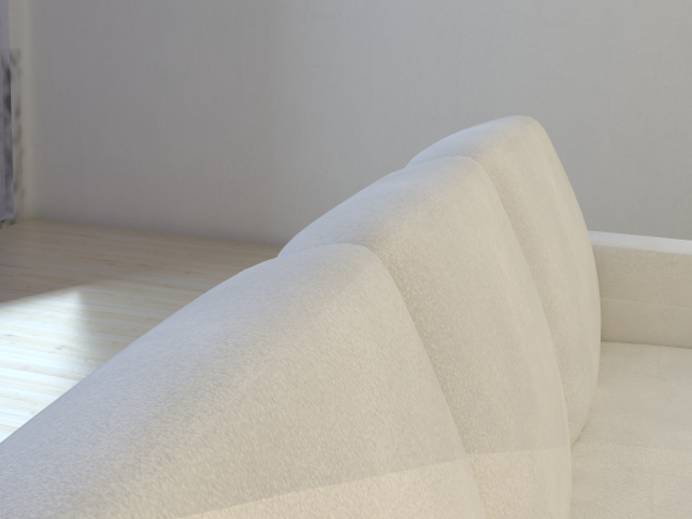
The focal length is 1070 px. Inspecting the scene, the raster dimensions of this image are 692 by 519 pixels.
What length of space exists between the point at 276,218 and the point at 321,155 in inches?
13.4

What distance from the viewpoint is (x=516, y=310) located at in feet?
4.48

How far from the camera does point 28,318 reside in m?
3.42

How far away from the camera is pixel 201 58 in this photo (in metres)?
4.36

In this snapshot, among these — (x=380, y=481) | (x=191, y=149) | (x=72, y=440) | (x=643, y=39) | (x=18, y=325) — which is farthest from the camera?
(x=191, y=149)

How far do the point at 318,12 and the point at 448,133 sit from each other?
2.30 feet

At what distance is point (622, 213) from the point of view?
159 inches

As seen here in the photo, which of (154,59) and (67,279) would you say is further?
(154,59)

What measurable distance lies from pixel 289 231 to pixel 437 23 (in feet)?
3.44

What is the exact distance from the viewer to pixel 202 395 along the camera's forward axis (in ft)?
2.20

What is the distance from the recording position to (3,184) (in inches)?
181

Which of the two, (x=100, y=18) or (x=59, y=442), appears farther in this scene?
(x=100, y=18)

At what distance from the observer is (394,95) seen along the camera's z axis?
13.7ft

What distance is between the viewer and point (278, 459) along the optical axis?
2.26ft

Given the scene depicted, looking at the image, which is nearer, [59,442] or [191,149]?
[59,442]

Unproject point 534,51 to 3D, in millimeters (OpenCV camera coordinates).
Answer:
(700, -774, 3974)

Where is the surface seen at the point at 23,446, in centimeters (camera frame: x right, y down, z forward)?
(-20, 11, 64)

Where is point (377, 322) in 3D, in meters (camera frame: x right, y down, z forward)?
(0.03, 0.05, 0.92)

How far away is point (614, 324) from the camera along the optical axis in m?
2.30

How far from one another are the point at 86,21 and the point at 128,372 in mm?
4013

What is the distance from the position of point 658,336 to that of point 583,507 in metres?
0.80

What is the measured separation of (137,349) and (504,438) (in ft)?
1.74

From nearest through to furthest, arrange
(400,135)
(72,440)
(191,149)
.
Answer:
(72,440), (400,135), (191,149)
